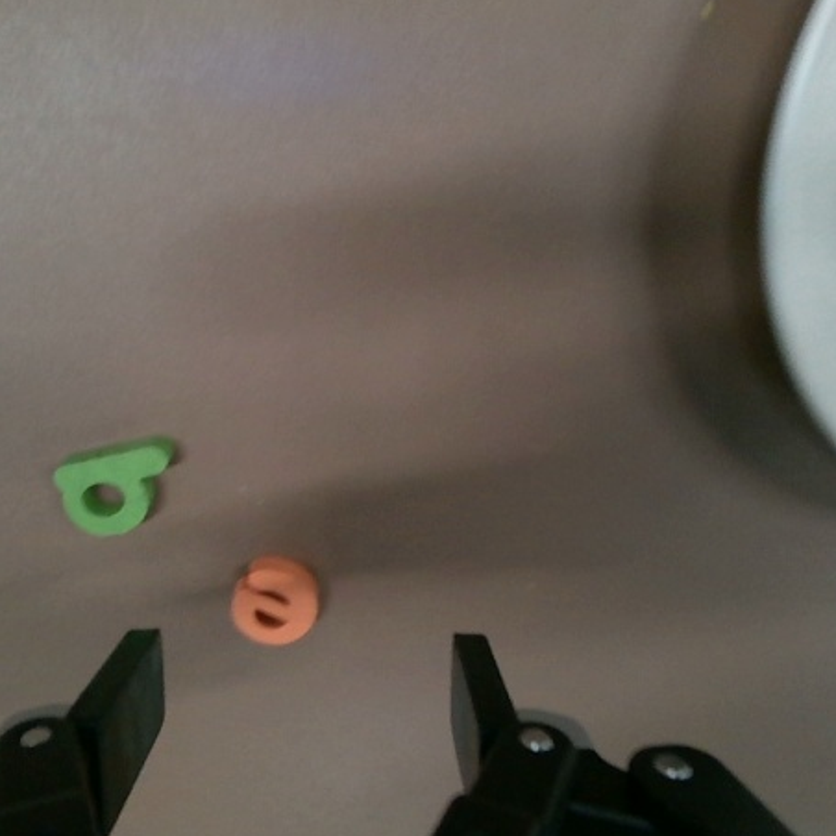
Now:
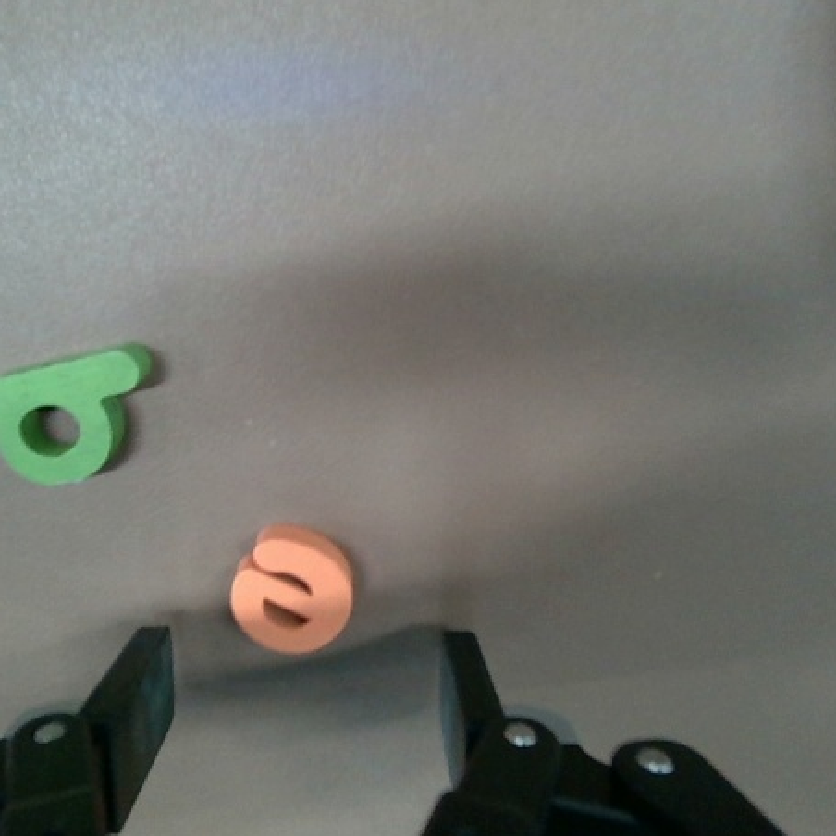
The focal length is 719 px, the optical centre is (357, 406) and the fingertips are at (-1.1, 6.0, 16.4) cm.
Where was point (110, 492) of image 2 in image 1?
[145, 539]
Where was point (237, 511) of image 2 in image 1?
[235, 548]
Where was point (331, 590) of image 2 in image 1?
[303, 601]
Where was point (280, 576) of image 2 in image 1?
[266, 593]
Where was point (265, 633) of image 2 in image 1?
[255, 633]
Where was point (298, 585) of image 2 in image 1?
[279, 599]
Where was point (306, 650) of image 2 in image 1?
[284, 642]
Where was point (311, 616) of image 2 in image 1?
[288, 619]
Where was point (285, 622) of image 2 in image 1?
[269, 624]
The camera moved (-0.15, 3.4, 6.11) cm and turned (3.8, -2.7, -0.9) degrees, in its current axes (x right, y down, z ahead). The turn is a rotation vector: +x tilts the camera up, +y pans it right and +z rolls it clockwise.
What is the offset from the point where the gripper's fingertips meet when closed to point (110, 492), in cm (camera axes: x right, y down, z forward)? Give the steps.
Match in image 1: (145, 539)
Lens distortion: small
Corrected for the turn = (145, 539) rotated by (-3.8, 2.7, 0.9) degrees = (176, 584)
Parallax in y = 584 − 492 = 92 px
Pixels from centre = 584 − 406 = 178 px
Depth = (focal length × move down − pixels from centre × move ahead) / parallax = (719 × 3.4 − 178 × 6.11) / 92 = (2444.6 − 1087.58) / 92 = 1357.02 / 92 = 14.8 cm
Right of the camera = (x − centre x) × depth / focal length = (110 − 357) × 14.8 / 719 = -5.1 cm
Down from the camera = (y − centre y) × depth / focal length = (492 − 406) × 14.8 / 719 = 1.8 cm
From the fingertips = (right, down, depth) − fingertips = (-5.1, 1.8, 14.8) − (-1.1, 6.0, 16.4) = (-4.0, -4.2, -1.6) cm
Between the fingers? no
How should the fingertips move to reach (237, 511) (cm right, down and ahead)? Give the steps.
Match in image 1: (235, 548)
Lens distortion: small
Corrected for the turn = (235, 548) rotated by (-3.8, 2.7, 0.9) degrees = (265, 595)
Parallax in y = 595 − 511 = 84 px
Pixels from centre = 595 − 406 = 189 px
Depth = (focal length × move down − pixels from centre × move ahead) / parallax = (719 × 3.4 − 189 × 6.11) / 84 = (2444.6 − 1154.79) / 84 = 1289.81 / 84 = 15.4 cm
Right of the camera = (x − centre x) × depth / focal length = (237 − 357) × 15.4 / 719 = -2.6 cm
Down from the camera = (y − centre y) × depth / focal length = (511 − 406) × 15.4 / 719 = 2.2 cm
From the fingertips = (right, down, depth) − fingertips = (-2.6, 2.2, 15.4) − (-1.1, 6.0, 16.4) = (-1.5, -3.8, -1.0) cm
Between the fingers? no
